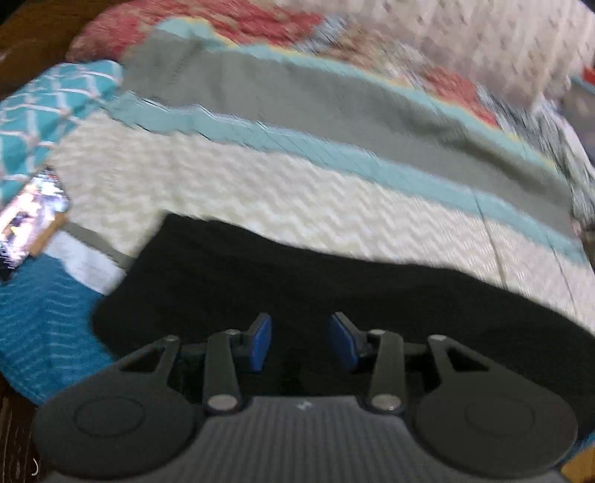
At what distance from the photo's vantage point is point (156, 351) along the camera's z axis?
81 mm

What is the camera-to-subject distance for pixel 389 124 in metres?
0.576

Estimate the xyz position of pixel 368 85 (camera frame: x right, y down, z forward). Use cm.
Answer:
(15.3, -40.3, 55.8)

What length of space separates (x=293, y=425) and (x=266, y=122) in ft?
1.794

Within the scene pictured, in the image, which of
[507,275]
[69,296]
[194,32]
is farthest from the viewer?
[194,32]

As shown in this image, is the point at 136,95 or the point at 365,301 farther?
the point at 136,95

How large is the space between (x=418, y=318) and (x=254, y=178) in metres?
0.282

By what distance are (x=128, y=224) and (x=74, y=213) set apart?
0.360ft

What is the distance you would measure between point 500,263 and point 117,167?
2.084 feet

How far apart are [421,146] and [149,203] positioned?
56.1 cm

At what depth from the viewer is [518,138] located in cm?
61.5

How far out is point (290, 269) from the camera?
0.940 ft

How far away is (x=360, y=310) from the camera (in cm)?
27.2

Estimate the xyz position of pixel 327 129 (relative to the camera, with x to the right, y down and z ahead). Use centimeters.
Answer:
(4.8, -25.9, 52.9)

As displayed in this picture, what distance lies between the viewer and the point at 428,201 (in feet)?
1.441

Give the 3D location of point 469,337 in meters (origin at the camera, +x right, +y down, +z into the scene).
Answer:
(0.188, 0.094, 0.266)

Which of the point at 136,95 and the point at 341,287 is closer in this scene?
the point at 341,287

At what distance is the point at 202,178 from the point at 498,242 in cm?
49.2

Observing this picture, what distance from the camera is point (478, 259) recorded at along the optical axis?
1.209ft

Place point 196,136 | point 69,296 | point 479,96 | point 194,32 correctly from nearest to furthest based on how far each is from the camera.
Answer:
point 69,296 < point 196,136 < point 194,32 < point 479,96

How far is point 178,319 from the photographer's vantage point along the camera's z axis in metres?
0.224

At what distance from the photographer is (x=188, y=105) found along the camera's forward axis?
0.495 m

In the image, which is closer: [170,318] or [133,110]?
[170,318]
